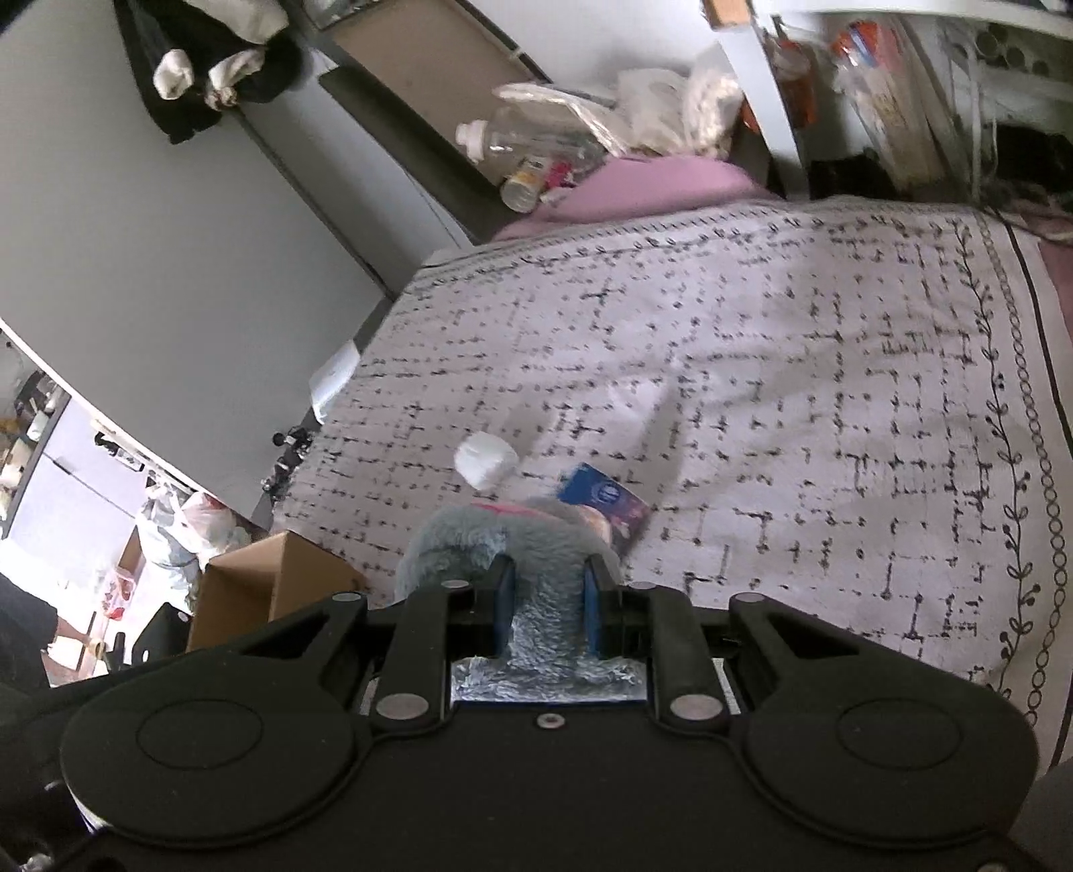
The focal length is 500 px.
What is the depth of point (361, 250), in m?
1.524
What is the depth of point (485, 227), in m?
0.726
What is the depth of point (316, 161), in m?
1.206
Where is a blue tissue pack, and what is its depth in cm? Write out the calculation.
Location: (607, 507)
Edge pixels: (571, 473), (639, 535)
Size in pixels = sqrt((639 - 571)^2 + (535 - 473)^2) = 92 px
Physical size: about 5.8 cm
Distance from the camera = focal length * physical size / size in pixels = 500 * 5.8 / 92 = 31.5 cm
